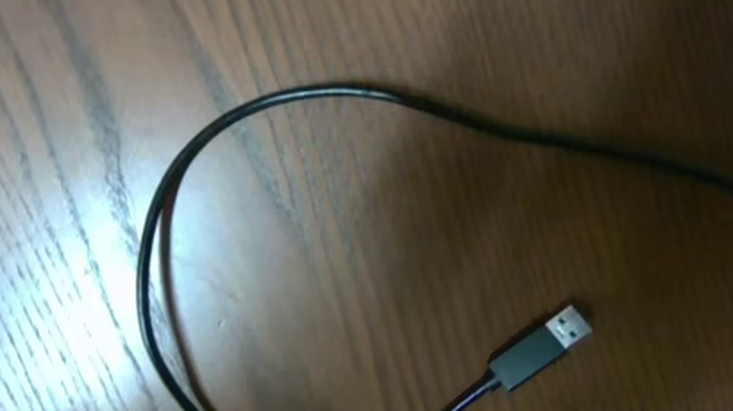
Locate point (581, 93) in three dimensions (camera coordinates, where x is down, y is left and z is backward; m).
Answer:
(-0.041, -0.079, -0.227)

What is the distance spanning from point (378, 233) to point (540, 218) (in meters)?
0.063

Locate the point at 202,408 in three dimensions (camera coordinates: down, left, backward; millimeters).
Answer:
(87, 70, -238)

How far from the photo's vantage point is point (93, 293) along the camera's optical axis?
0.230 m

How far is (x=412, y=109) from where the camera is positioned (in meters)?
0.225

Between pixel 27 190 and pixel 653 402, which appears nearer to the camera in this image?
pixel 27 190

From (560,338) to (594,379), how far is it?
0.088 feet

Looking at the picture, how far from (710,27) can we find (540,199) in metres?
0.084

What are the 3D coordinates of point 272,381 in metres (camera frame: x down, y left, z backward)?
(0.074, 0.040, -0.238)

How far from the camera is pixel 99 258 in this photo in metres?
0.228

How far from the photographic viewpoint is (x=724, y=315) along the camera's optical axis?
0.240 m

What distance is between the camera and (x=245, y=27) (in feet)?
0.718

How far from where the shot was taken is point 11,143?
22.1 centimetres

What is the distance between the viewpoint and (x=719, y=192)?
234mm

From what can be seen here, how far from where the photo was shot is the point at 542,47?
224 millimetres

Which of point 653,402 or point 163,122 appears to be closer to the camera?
point 163,122

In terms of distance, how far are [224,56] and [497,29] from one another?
102 millimetres

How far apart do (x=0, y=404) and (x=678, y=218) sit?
292mm

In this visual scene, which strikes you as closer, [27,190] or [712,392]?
[27,190]

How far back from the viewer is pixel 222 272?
9.09 inches

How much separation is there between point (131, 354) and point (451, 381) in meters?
0.135
